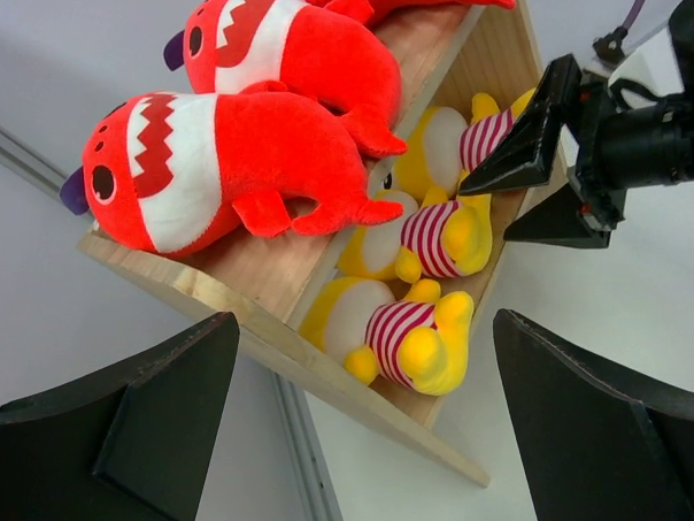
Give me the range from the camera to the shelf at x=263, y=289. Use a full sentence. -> The shelf at x=263, y=289 has a depth from the camera of 11.4 in.
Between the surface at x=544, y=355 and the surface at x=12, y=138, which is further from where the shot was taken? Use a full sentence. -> When the surface at x=12, y=138 and the surface at x=544, y=355 are compared by camera distance, the farther is the surface at x=12, y=138.
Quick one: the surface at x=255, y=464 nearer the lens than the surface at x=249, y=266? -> No
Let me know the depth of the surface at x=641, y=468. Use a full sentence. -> In this image, the depth of the surface at x=641, y=468 is roughly 2.7 in.
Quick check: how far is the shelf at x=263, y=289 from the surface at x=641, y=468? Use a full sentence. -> As the crow flies, the shelf at x=263, y=289 to the surface at x=641, y=468 is 9.6 in.
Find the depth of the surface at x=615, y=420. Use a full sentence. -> From the viewpoint of this photo, the surface at x=615, y=420 is 2.9 in away.
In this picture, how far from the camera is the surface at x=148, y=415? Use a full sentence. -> The distance from the camera to the surface at x=148, y=415 comes out to 3.6 in.
